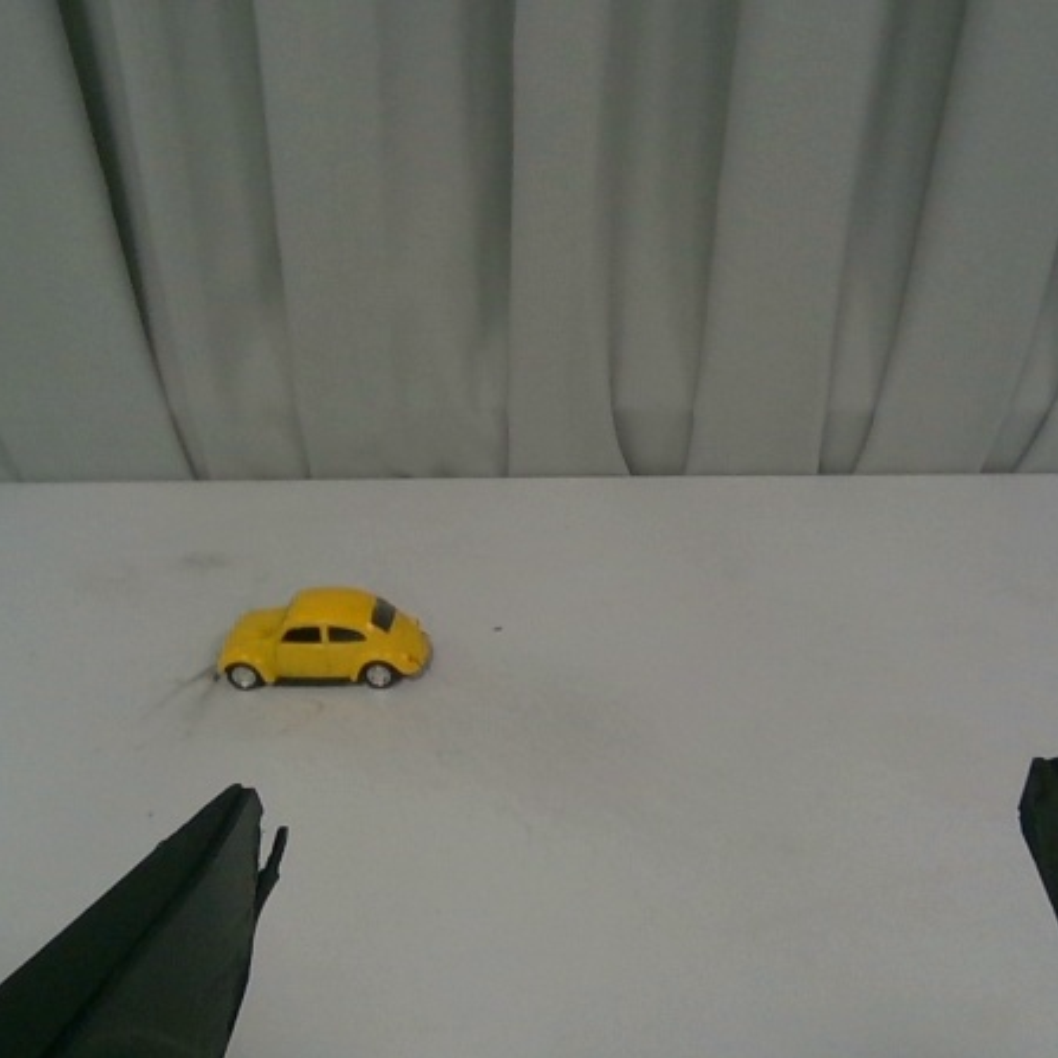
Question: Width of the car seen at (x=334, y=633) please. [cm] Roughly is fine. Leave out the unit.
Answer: 5

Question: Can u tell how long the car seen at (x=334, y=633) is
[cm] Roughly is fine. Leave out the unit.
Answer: 11

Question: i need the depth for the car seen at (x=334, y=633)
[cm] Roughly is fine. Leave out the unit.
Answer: 50

